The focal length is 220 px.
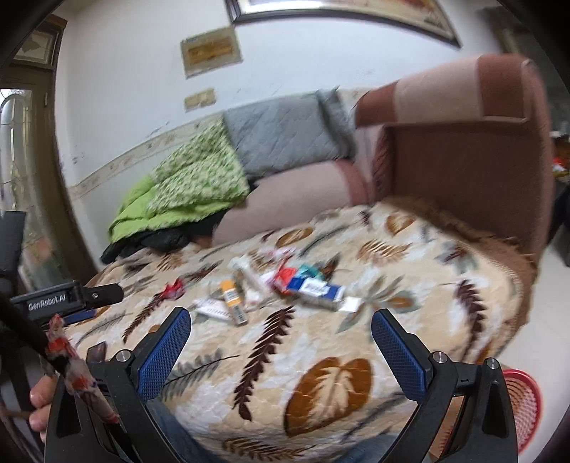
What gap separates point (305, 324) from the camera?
36.8 cm

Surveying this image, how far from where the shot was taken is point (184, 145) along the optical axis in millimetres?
937

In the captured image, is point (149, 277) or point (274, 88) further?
point (274, 88)

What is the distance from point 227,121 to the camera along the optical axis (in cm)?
88.4

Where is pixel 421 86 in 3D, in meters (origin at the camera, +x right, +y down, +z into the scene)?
(0.474, -0.539, 0.470)

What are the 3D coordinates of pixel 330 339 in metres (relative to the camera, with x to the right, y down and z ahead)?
(0.080, 0.149, 0.324)

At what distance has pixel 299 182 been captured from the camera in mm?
905

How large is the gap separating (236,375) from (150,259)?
27.40 inches

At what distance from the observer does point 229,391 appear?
270 millimetres

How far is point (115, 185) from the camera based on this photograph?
1.001 m

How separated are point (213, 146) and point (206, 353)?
0.929 metres

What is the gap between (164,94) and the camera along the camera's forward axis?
2.835ft

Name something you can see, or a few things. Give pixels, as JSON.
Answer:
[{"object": "red mesh bin", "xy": [522, 402]}]

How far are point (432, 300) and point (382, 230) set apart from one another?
33.8 cm

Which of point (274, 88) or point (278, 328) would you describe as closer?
point (278, 328)

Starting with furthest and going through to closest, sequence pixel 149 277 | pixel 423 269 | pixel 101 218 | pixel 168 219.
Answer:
pixel 101 218
pixel 168 219
pixel 149 277
pixel 423 269

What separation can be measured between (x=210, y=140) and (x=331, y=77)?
765mm

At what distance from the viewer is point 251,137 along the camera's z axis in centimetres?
88.5
